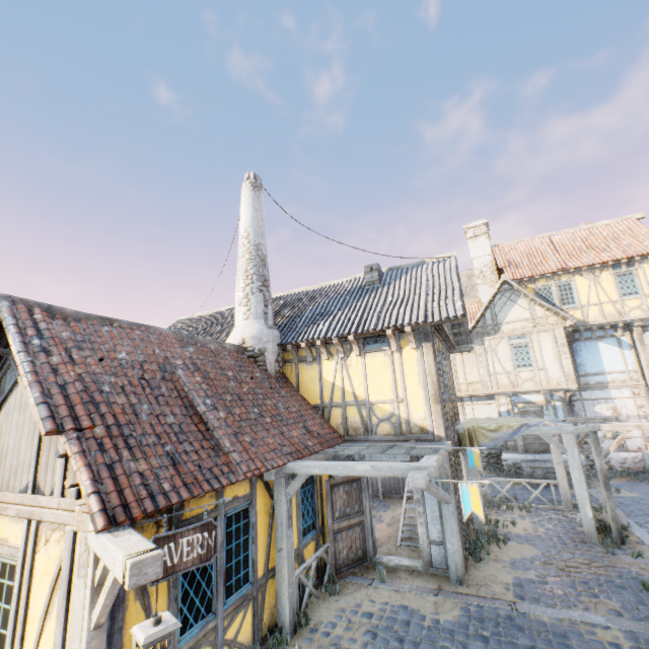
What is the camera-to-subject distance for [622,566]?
24.2 feet

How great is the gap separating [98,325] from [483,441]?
10.4 m

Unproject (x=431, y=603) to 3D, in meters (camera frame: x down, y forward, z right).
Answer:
(5.60, 6.50, 2.14)

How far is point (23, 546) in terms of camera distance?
396 centimetres

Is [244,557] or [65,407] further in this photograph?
[244,557]

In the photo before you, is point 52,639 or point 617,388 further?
point 617,388

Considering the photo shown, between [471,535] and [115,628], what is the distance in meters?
9.32

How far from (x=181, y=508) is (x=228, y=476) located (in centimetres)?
74

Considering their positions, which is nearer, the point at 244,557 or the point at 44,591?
the point at 44,591

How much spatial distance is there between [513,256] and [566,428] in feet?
42.2

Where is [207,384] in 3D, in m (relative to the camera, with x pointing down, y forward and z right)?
(1.27, 6.83, -2.47)

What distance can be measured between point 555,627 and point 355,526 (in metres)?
4.11

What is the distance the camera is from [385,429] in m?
8.66

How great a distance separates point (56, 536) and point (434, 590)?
707 cm

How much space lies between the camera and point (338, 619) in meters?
6.23

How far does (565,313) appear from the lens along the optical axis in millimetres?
15602

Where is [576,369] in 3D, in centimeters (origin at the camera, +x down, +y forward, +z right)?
(228, 1639, 1273)

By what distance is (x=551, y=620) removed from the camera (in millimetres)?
5820

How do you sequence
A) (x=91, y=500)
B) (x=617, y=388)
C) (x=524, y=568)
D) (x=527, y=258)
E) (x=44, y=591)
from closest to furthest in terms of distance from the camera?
(x=91, y=500)
(x=44, y=591)
(x=524, y=568)
(x=617, y=388)
(x=527, y=258)

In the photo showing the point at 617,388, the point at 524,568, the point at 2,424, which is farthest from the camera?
the point at 617,388

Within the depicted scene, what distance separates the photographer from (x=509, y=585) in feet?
22.8

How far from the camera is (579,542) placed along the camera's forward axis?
28.5 feet

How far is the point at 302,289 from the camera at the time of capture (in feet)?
46.0
